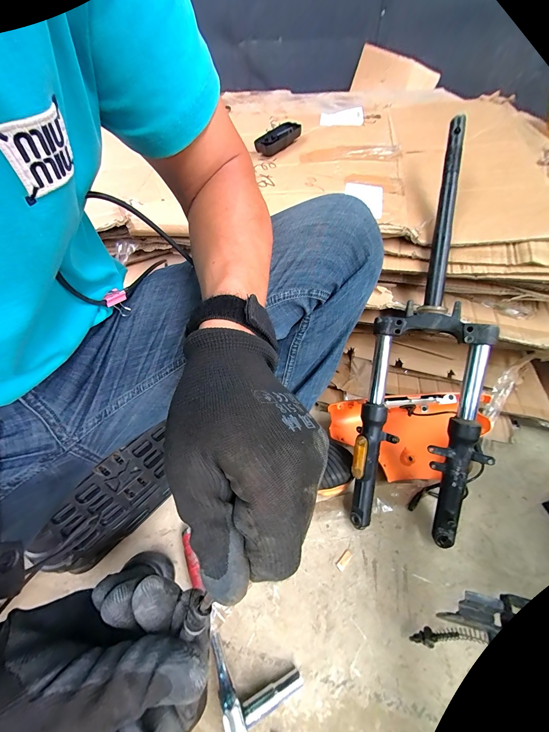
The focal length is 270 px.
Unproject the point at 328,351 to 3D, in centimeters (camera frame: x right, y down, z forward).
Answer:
(7.4, -2.0, 37.4)

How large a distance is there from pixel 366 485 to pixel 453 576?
0.612 ft

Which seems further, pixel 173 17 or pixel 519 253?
pixel 519 253

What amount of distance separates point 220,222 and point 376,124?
615 millimetres

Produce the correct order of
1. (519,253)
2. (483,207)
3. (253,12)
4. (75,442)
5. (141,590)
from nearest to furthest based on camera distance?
1. (141,590)
2. (75,442)
3. (519,253)
4. (483,207)
5. (253,12)

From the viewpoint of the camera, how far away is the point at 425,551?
0.452 m

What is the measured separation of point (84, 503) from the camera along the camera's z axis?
38.9cm

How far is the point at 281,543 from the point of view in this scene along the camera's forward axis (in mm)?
116

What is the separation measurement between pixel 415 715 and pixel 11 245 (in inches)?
25.14

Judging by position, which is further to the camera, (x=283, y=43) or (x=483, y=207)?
(x=283, y=43)

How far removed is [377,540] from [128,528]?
0.432 meters

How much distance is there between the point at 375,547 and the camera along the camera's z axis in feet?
1.502

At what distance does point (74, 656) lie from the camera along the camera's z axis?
128 millimetres

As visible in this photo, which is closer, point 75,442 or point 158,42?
point 158,42

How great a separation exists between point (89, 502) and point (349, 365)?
1.829ft

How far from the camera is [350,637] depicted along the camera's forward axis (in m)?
0.391

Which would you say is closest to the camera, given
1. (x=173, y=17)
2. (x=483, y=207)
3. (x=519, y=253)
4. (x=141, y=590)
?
(x=141, y=590)

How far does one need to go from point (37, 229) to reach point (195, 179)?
0.135 metres

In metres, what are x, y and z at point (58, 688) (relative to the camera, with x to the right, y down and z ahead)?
(-0.093, 0.139, 0.117)

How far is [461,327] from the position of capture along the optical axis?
0.421 m

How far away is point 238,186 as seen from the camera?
0.779 feet

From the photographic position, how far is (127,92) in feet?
0.572

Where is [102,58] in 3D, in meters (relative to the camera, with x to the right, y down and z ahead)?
(-0.101, -0.180, 0.159)
